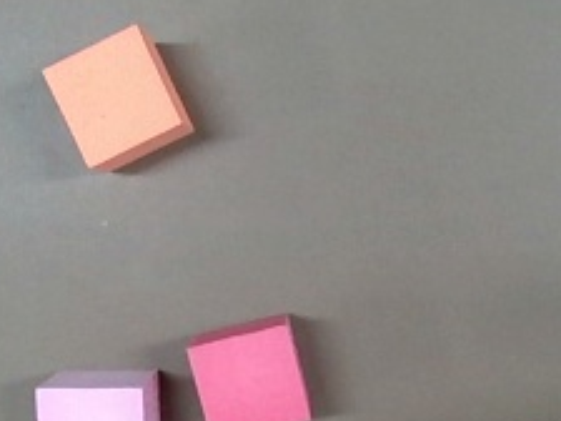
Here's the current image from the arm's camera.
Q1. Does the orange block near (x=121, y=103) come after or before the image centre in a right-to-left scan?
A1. After

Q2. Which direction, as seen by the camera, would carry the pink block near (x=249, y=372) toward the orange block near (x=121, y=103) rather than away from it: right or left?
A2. Left

